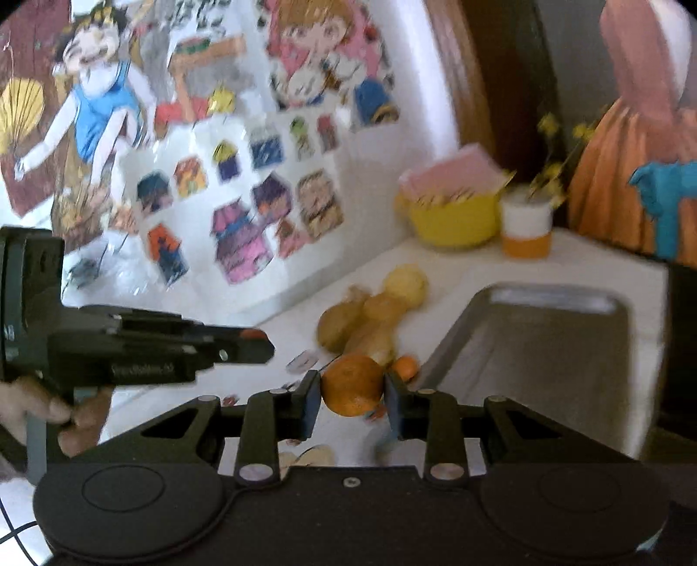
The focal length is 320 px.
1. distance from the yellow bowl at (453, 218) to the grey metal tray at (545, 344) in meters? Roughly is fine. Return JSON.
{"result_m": 0.25}
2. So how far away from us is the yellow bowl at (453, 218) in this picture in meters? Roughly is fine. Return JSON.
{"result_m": 0.47}
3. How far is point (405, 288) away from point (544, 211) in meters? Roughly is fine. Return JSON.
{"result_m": 0.24}
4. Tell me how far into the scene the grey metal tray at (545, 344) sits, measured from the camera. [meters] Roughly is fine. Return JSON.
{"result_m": 0.30}
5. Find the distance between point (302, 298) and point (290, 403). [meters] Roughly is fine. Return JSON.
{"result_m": 0.42}
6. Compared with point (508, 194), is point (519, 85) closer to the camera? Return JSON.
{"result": false}
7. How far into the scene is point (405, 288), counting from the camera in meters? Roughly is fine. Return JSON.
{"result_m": 0.40}
